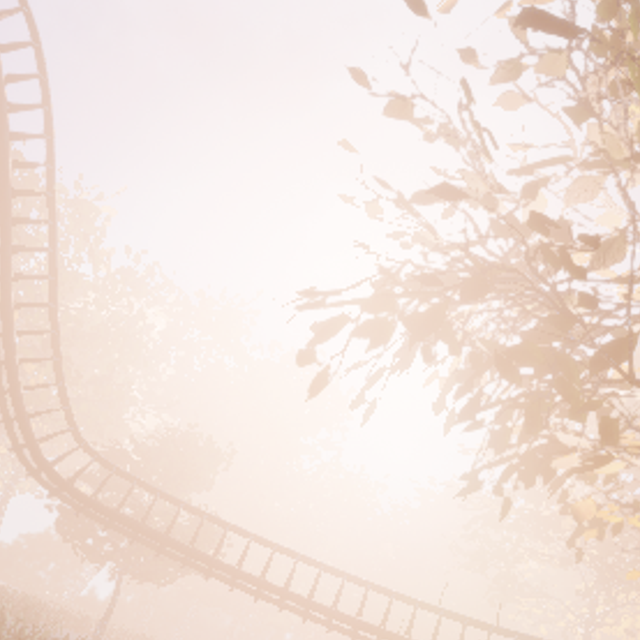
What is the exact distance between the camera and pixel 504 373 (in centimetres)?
730

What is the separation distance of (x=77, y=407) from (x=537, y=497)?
28794mm

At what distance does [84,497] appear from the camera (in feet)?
81.0

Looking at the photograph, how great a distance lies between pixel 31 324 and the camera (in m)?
45.3

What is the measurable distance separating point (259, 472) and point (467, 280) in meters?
55.8

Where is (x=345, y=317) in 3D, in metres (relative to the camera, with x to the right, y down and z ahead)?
(0.38, 0.05, 10.07)

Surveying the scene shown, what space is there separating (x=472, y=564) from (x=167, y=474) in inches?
812

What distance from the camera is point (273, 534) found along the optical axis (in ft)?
218

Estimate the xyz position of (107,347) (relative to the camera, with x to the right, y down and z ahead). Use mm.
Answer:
(-12698, 2161, 47201)

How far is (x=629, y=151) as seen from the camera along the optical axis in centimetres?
730

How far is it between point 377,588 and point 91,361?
34.4m

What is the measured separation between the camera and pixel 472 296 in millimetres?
7629

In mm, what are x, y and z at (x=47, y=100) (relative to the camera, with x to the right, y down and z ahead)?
(-8599, -6715, 26734)

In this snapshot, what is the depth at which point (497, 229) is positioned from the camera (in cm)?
1001

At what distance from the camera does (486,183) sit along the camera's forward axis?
767cm

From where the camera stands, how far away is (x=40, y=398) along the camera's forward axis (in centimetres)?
4389
